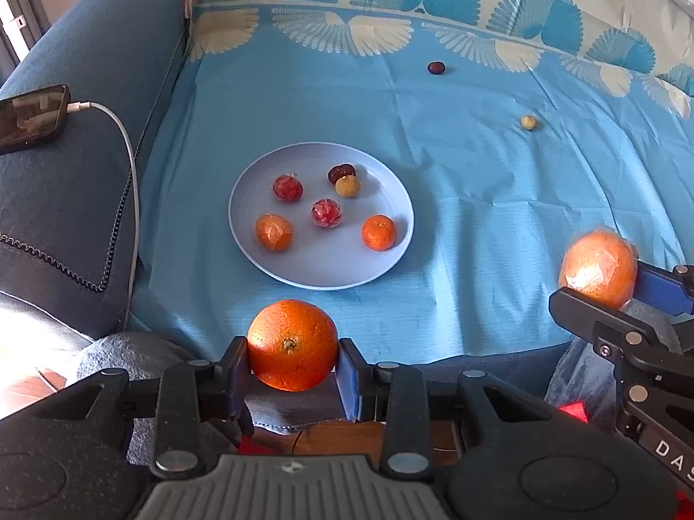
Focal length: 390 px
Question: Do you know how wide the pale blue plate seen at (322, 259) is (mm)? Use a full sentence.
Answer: The real-world width of the pale blue plate seen at (322, 259) is close to 198 mm.

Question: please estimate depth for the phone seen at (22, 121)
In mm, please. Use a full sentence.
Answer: The phone seen at (22, 121) appears at a camera distance of 288 mm.

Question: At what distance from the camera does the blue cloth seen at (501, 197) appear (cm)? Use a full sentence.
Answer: The distance between the lens and the blue cloth seen at (501, 197) is 45.4 cm.

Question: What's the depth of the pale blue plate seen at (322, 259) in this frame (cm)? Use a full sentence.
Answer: The pale blue plate seen at (322, 259) appears at a camera distance of 40.2 cm.

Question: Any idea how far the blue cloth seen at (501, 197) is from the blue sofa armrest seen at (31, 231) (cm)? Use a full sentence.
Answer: The blue cloth seen at (501, 197) and the blue sofa armrest seen at (31, 231) are 51.5 cm apart.

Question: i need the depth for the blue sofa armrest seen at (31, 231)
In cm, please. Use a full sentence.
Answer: The estimated depth of the blue sofa armrest seen at (31, 231) from the camera is 26.3 cm.

